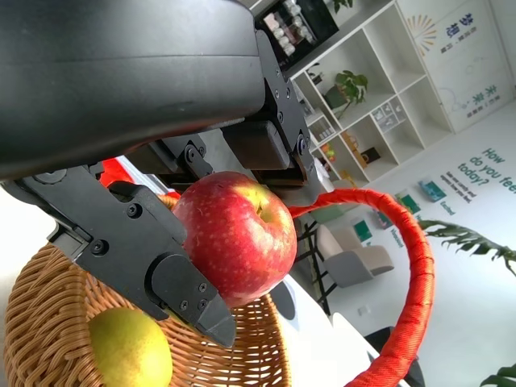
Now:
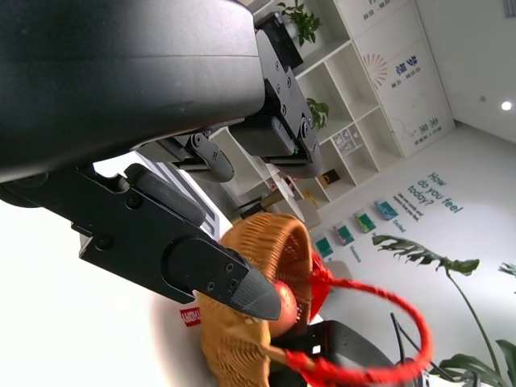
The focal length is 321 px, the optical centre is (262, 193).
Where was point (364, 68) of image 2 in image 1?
[409, 33]
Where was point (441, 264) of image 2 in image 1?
[500, 253]
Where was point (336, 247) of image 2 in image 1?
[376, 230]
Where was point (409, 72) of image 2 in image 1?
[462, 34]
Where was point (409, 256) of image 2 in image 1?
[460, 244]
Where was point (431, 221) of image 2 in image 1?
[485, 202]
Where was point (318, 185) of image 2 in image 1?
[356, 165]
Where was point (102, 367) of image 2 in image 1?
out of view
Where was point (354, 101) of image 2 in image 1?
[396, 71]
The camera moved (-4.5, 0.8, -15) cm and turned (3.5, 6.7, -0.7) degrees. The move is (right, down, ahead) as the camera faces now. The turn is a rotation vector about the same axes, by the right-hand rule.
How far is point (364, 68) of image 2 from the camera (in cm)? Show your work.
Same point in image 1: (409, 33)
Lens distortion: small
Without the rotation = (409, 33) rotated by (-3.5, -6.7, 0.7) degrees = (364, 65)
Shift in y = 65 - 68 = -3 px, too small to triangulate
Depth ~ 349.0 cm
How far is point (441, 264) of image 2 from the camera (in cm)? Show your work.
Same point in image 1: (500, 253)
Lens distortion: small
Without the rotation = (500, 253) rotated by (-3.5, -6.7, 0.7) degrees = (448, 271)
Shift in x = 448 - 441 = 7 px, too small to triangulate
Depth ~ 190.6 cm
